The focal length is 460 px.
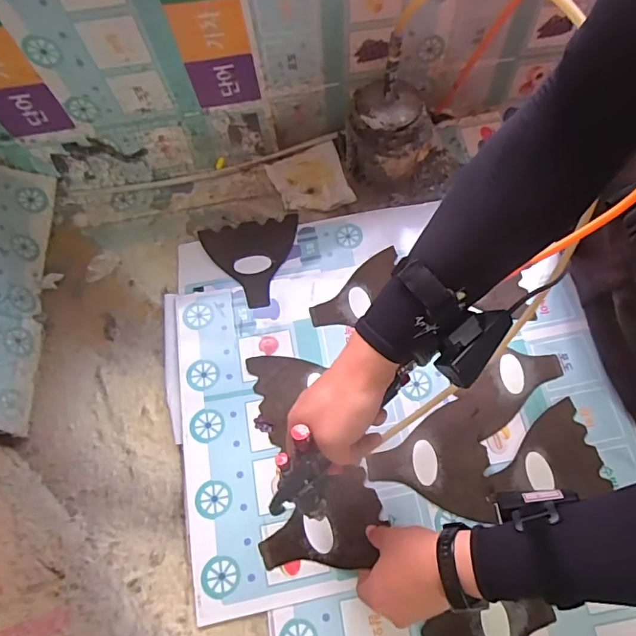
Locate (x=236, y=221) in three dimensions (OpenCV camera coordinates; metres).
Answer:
(-0.116, -0.138, 0.669)

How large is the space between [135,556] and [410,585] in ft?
1.00

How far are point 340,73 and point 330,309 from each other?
0.32m

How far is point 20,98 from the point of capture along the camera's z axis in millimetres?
582

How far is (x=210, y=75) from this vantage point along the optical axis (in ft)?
1.95

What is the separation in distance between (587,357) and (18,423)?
0.69m

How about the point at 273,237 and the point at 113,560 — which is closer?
the point at 113,560

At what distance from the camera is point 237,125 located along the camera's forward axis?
0.67 m

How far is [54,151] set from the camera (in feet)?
2.14

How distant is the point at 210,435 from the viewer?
54.1cm

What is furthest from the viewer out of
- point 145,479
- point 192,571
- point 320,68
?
point 320,68

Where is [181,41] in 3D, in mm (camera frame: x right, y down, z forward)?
(-156, -319, 546)

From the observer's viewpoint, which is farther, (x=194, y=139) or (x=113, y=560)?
(x=194, y=139)

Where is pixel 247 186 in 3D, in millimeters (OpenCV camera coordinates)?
(-103, -193, 687)

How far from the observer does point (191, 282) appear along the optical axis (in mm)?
633

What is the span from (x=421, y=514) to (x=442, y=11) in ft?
1.99

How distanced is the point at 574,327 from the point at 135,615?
591 millimetres

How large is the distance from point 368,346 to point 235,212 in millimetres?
393

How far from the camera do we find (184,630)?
470 mm

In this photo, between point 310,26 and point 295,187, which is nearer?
point 310,26

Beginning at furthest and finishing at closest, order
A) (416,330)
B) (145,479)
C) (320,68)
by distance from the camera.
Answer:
1. (320,68)
2. (145,479)
3. (416,330)

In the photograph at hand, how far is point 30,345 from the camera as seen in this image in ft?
1.98

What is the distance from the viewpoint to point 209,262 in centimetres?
64.3
